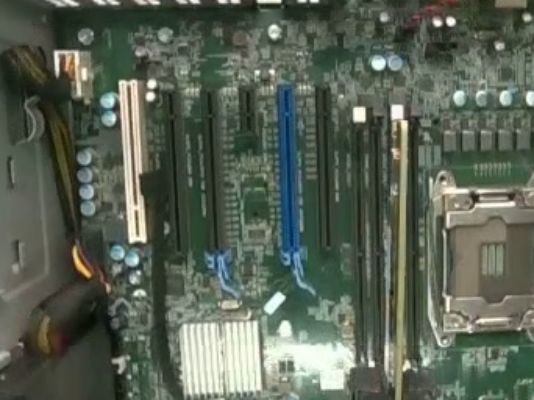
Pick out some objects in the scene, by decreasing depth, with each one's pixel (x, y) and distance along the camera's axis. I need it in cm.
1. silver heatsink: [222, 358], 35.1 cm
2. black cable bundle: [63, 317], 28.3 cm
3. black cable bundle: [28, 66], 26.7 cm

